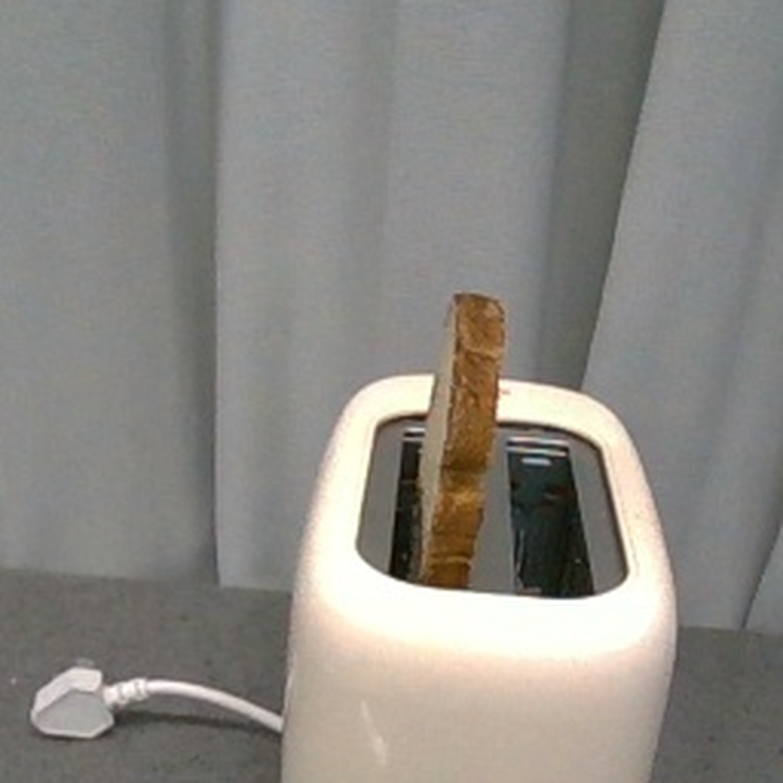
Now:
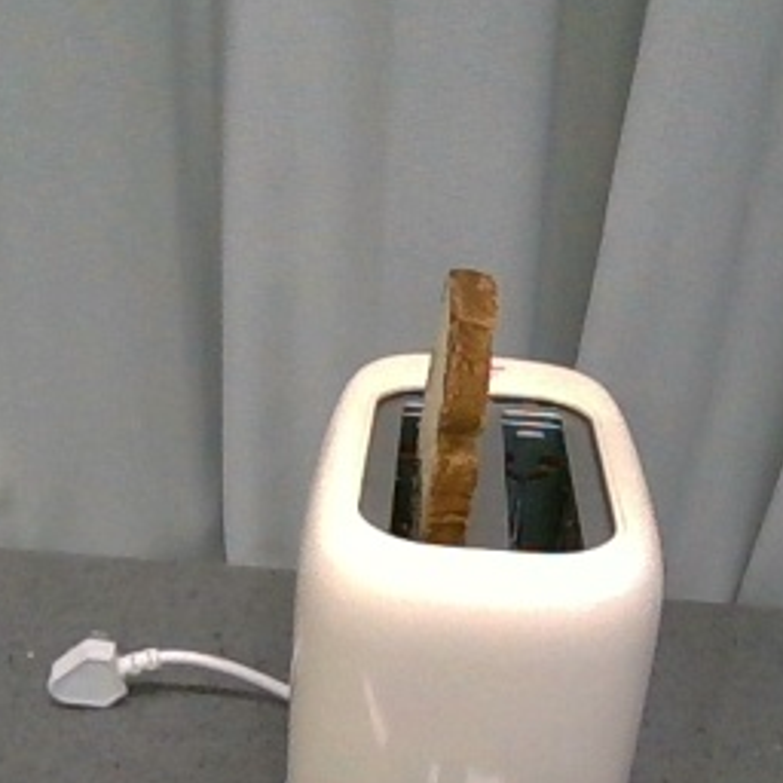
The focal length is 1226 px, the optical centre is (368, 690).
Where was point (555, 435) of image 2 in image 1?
[562, 464]
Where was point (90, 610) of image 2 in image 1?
[77, 633]
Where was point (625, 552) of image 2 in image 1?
[637, 596]
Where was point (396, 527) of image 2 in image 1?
[395, 562]
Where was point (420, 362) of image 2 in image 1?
[422, 385]
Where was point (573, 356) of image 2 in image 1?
[581, 373]
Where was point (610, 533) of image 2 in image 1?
[621, 575]
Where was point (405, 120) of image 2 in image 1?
[407, 130]
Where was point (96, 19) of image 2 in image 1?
[86, 21]
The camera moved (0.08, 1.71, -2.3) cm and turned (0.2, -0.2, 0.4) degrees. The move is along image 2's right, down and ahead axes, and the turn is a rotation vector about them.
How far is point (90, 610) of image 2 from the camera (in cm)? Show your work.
Same point in image 1: (77, 633)
Lens distortion: small
With the camera's turn undone = (77, 633) rotated by (-0.2, 0.2, -0.4) degrees = (81, 639)
Parallax in y = 639 - 610 = 29 px
Pixels from centre = 639 - 690 = -51 px
Depth = (focal length * move down - pixels from centre * move ahead) / parallax = (1226 * 1.71 - (-51) * (-2.3)) / 29 = (2096.46 - 117.3) / 29 = 1979.16 / 29 = 68.2 cm
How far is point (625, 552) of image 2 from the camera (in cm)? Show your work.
Same point in image 1: (637, 596)
Lens distortion: small
With the camera's turn undone = (637, 596) rotated by (-0.2, 0.2, -0.4) degrees = (641, 598)
Parallax in y = 598 - 552 = 46 px
Pixels from centre = 598 - 690 = -92 px
Depth = (focal length * move down - pixels from centre * move ahead) / parallax = (1226 * 1.71 - (-92) * (-2.3)) / 46 = (2096.46 - 211.6) / 46 = 1884.86 / 46 = 41.0 cm
